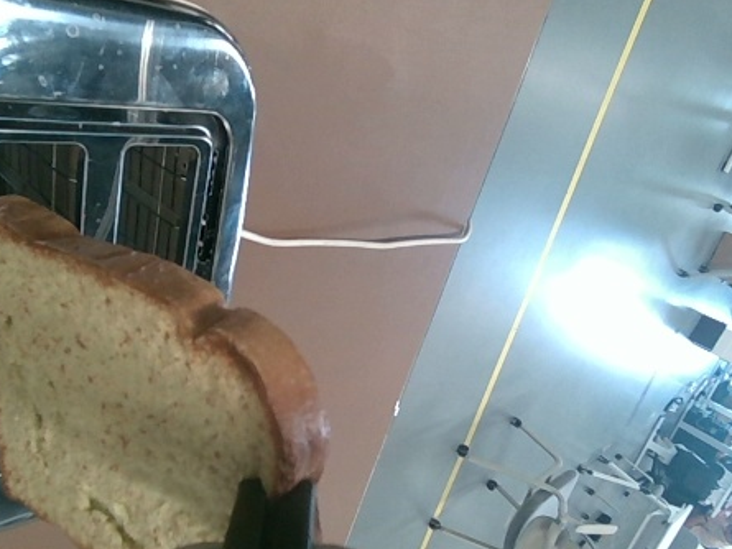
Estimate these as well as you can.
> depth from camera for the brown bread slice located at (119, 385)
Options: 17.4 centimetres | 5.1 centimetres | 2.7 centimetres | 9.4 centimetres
17.4 centimetres
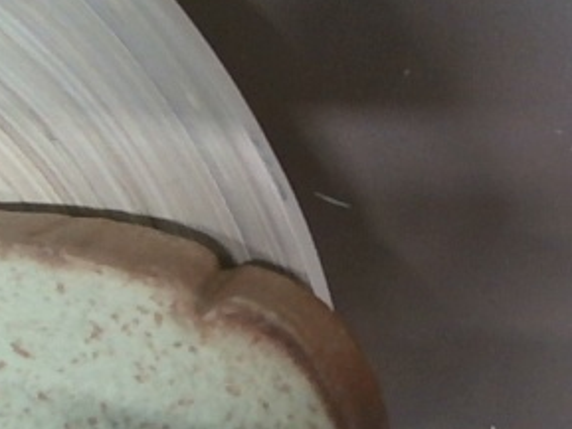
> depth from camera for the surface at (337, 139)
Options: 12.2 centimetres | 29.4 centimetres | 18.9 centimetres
18.9 centimetres
